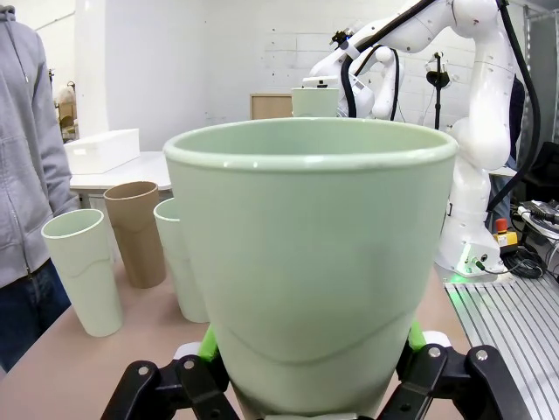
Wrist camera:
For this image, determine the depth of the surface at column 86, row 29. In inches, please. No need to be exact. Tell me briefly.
In this image, the depth of the surface at column 86, row 29 is roughly 60 inches.
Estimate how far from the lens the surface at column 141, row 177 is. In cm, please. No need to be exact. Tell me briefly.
The distance from the camera to the surface at column 141, row 177 is 115 centimetres.
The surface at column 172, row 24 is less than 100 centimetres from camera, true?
No.
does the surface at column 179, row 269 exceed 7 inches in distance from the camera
Yes.
